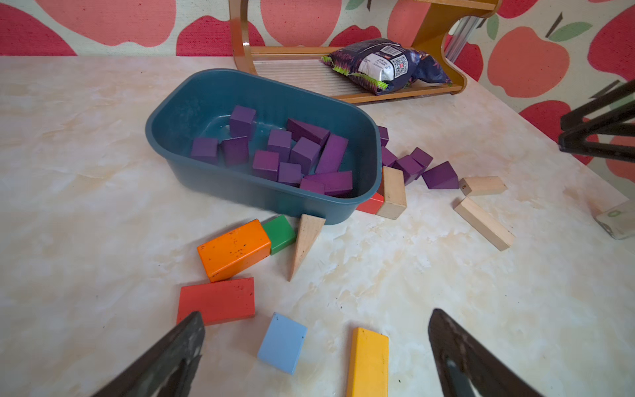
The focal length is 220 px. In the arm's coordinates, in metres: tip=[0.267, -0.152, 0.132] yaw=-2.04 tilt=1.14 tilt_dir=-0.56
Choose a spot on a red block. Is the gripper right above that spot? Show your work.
Red block: at (216, 298)
Where the gripper would land: (290, 345)
Gap right in the image ≈ -0.063 m
Gap up in the image ≈ 0.032 m
Image right, in the arm's axes = (cos(yaw), sin(yaw)) = (cos(-2.04), sin(-2.04)) = (-0.452, -0.892)
Image up, in the arm's axes = (-sin(yaw), cos(yaw)) = (0.892, -0.452)
Move = gap right · image right + gap up · image up = -0.063 · (-0.452, -0.892) + 0.032 · (0.892, -0.452) = (0.057, 0.042) m
New position = tip + move = (0.267, -0.152) + (0.057, 0.042) = (0.324, -0.110) m
Distance to move = √(0.057² + 0.042²) = 0.071 m
Lined up (within 0.02 m)? 0.071 ≥ 0.02, so no
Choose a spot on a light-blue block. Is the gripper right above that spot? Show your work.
Light-blue block: at (282, 342)
Where the gripper would land: (290, 345)
Gap right in the image ≈ -0.005 m
Gap up in the image ≈ 0.002 m
Image right, in the arm's axes = (cos(yaw), sin(yaw)) = (cos(-2.04), sin(-2.04)) = (-0.452, -0.892)
Image up, in the arm's axes = (-sin(yaw), cos(yaw)) = (0.892, -0.452)
Move = gap right · image right + gap up · image up = -0.005 · (-0.452, -0.892) + 0.002 · (0.892, -0.452) = (0.004, 0.004) m
New position = tip + move = (0.267, -0.152) + (0.004, 0.004) = (0.271, -0.148) m
Distance to move = √(0.004² + 0.004²) = 0.006 m
Lined up (within 0.02 m)? 0.006 < 0.02, so yes
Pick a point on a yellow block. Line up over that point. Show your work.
Yellow block: at (366, 360)
Where the gripper would land: (290, 345)
Gap right in the image ≈ 0.066 m
Gap up in the image ≈ -0.007 m
Image right, in the arm's axes = (cos(yaw), sin(yaw)) = (cos(-2.04), sin(-2.04)) = (-0.452, -0.892)
Image up, in the arm's axes = (-sin(yaw), cos(yaw)) = (0.892, -0.452)
Move = gap right · image right + gap up · image up = 0.066 · (-0.452, -0.892) + (-0.007) · (0.892, -0.452) = (-0.036, -0.056) m
New position = tip + move = (0.267, -0.152) + (-0.036, -0.056) = (0.231, -0.208) m
Distance to move = √((-0.036)² + (-0.056)²) = 0.067 m
Lined up before the move (within 0.02 m)? 0.067 ≥ 0.02, so no
